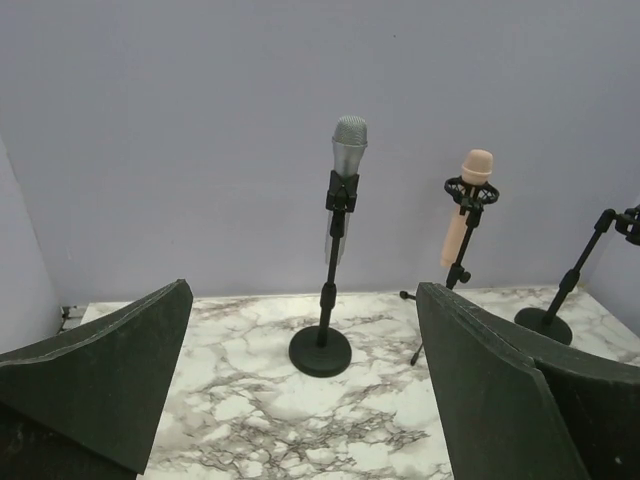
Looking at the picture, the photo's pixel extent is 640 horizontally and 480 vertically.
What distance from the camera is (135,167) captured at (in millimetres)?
630

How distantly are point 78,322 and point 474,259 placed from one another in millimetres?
806

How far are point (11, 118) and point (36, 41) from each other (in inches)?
4.65

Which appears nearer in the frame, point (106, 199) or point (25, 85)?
point (25, 85)

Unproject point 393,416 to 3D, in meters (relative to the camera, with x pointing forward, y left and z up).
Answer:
(0.597, -0.108, -0.263)

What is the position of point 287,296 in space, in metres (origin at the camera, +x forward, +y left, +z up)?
(0.810, 0.073, -0.107)

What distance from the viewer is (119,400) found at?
9.7 centimetres

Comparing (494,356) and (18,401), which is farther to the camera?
(494,356)

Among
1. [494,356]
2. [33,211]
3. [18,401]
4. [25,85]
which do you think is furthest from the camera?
[33,211]

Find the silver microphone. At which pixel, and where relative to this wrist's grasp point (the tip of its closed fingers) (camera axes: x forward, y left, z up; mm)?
(348, 150), offset (375, -41, 145)

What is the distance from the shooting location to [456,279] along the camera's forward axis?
69.0 centimetres

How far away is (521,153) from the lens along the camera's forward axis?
0.750m

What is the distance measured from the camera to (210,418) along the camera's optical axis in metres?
0.561

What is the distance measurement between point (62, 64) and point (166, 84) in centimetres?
13.6

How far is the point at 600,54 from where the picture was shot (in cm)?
67.2

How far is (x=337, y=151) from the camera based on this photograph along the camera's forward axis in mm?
530

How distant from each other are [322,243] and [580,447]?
0.717 metres

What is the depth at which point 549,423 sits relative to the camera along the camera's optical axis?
6.6 centimetres
